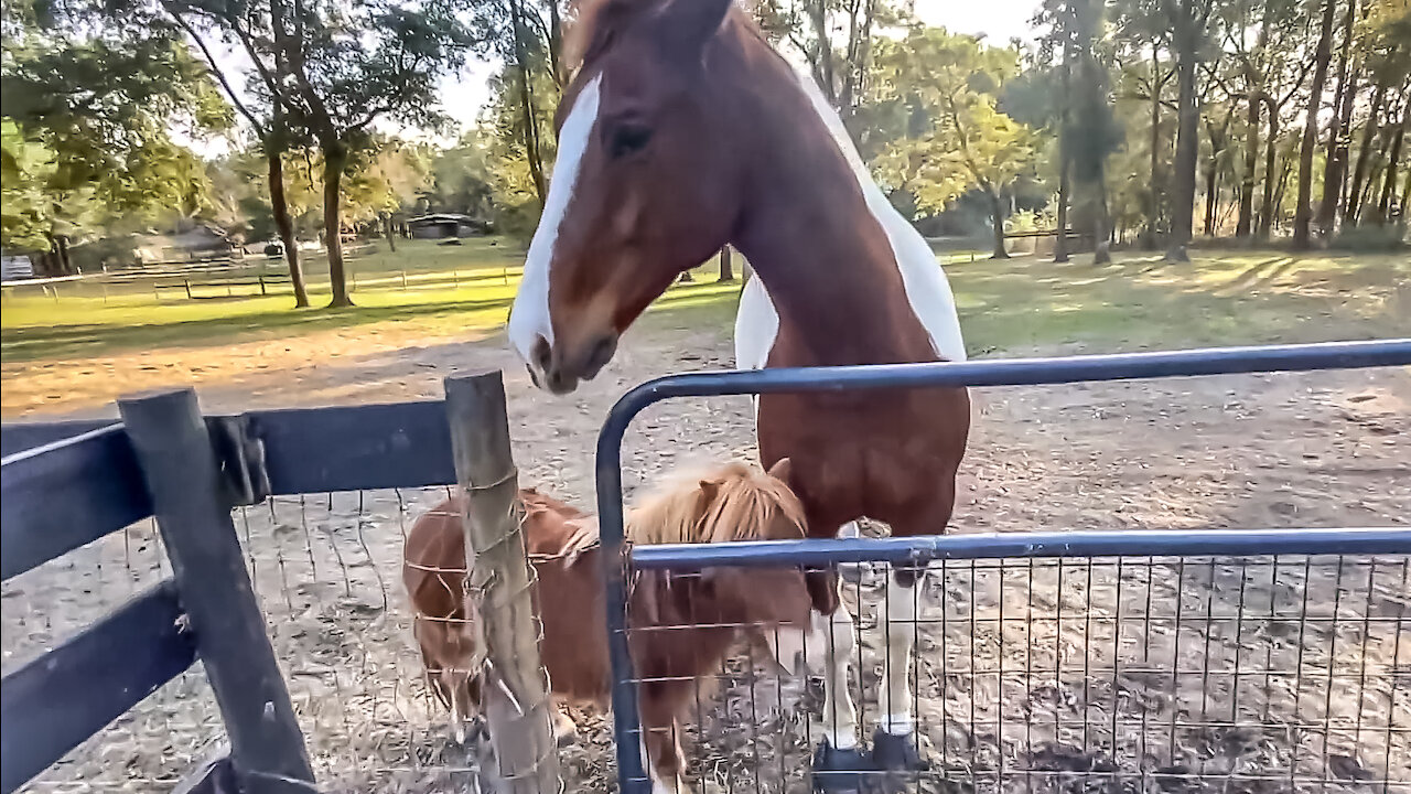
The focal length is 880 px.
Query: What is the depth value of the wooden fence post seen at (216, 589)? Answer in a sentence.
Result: The depth is 1.89 m.
